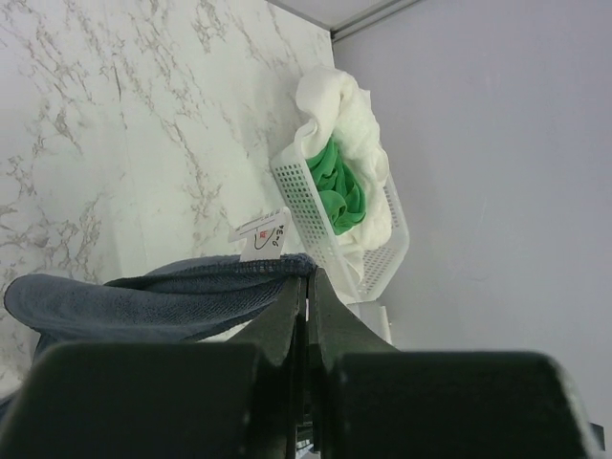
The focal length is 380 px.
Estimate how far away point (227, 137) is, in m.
0.60
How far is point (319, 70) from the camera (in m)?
0.62
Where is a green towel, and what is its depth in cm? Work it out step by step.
Position in the image: (340, 191)
Endpoints: (323, 149), (354, 225)
Apparent size = √((354 - 323)² + (225 - 149)²) = 82 px
Actual size ≈ 14.7 cm
Distance = focal length × actual size / apparent size = 380 × 14.7 / 82 = 68.1 cm
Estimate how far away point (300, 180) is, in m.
0.62
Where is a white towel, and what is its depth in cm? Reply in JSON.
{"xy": [338, 107], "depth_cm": 63.1}
